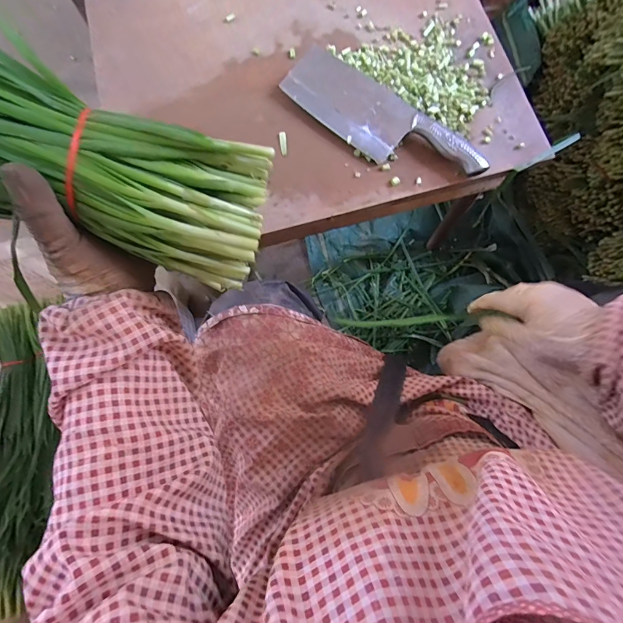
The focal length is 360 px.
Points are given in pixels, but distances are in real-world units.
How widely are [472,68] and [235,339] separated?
49.9cm

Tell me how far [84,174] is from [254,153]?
11.5 centimetres

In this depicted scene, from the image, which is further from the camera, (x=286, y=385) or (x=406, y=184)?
(x=406, y=184)

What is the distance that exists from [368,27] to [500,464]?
597mm

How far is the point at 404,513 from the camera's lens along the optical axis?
0.238 m

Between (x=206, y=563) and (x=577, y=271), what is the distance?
77.5cm

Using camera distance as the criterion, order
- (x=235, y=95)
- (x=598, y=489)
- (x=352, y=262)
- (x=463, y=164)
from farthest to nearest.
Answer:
(x=352, y=262)
(x=235, y=95)
(x=463, y=164)
(x=598, y=489)

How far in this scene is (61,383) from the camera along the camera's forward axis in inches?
10.11

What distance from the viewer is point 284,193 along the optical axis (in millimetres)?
489

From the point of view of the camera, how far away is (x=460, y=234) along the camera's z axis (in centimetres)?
86.4

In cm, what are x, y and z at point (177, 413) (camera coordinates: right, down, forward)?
(-11.1, 8.4, 30.0)

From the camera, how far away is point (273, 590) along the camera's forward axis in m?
0.197

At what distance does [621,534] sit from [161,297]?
35.5cm

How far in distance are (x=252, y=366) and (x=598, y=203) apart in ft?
2.260

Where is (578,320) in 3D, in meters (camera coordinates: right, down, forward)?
(0.256, 0.009, 0.348)

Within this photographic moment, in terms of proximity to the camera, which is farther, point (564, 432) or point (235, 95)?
point (235, 95)

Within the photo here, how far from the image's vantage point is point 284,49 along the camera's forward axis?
53.2 cm

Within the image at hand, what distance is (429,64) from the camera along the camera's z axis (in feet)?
1.667

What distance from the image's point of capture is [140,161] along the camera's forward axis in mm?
249

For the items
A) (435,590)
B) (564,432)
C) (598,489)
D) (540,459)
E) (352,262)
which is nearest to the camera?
(435,590)

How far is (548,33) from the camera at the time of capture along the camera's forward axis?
76.3 cm

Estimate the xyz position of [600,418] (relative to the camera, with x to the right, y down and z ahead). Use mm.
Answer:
(295, 109, 371)

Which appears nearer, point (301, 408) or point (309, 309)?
point (301, 408)
